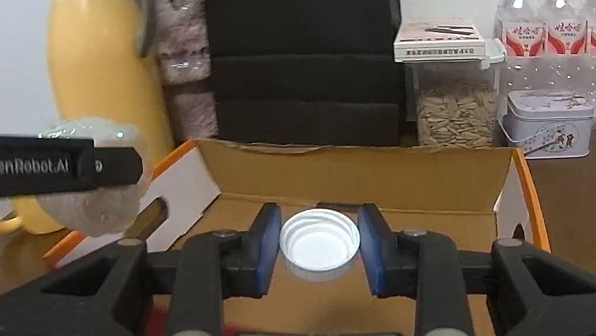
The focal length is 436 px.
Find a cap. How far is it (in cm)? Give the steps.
Pixel: (321, 242)
Opposite edges: (316, 282), (322, 209)
Size in the image = sqrt((322 - 316)**2 + (282 - 209)**2) = 73 px
Actual size ~ 2.2 cm
Depth = focal length * actual size / size in the image = 436 * 2.2 / 73 = 13.1 cm
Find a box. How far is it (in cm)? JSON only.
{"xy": [351, 178], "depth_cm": 41.6}
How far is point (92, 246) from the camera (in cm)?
29.7
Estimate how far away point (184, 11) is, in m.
0.569
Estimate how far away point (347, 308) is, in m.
0.299
